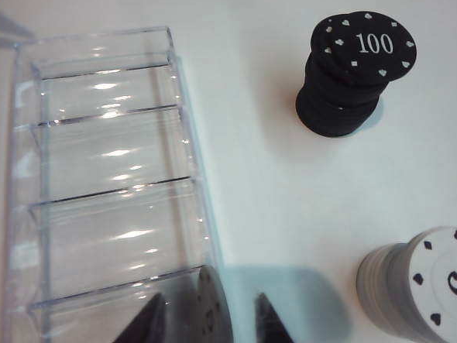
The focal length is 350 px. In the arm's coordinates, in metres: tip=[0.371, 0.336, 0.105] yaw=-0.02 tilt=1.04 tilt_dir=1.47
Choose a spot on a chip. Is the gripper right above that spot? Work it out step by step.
Chip: pixel (212, 312)
Where the gripper would land: (206, 303)
Gap right in the picture ≈ 0.003 m
Gap up in the picture ≈ -0.003 m
Picture right, in the arm's axes = (cos(yaw), sin(yaw)) = (cos(-0.02), sin(-0.02)) = (1.000, -0.020)
Picture up, in the arm's axes = (-sin(yaw), cos(yaw)) = (0.020, 1.000)
Move = gap right * picture right + gap up * picture up = 0.003 * (1.000, -0.020) + (-0.003) * (0.020, 1.000) = (0.003, -0.003) m
Target = tip + move = (0.371, 0.336) + (0.003, -0.003) = (0.374, 0.333) m
Length of the move = sqrt(0.003^2 + (-0.003)^2) = 0.004 m
Lined up (within 0.02 m)? 0.004 < 0.02, so yes
